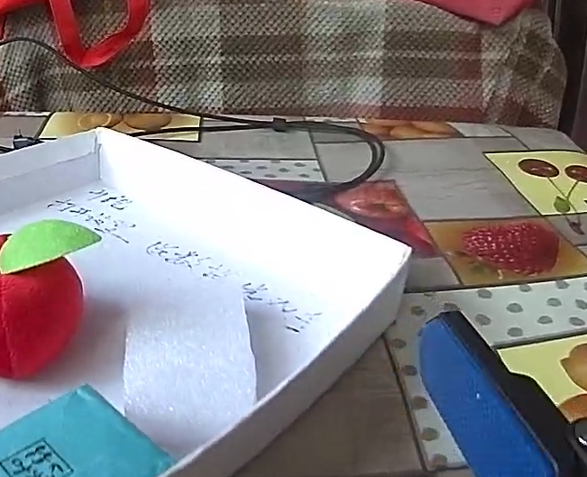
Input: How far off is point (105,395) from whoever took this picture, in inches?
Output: 8.5 in.
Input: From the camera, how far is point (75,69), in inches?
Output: 24.5 in.
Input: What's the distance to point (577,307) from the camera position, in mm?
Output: 297 mm.
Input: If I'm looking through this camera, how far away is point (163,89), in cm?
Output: 64.3 cm.
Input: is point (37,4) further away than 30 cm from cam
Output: Yes.
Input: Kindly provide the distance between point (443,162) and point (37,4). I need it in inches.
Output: 19.4 in.
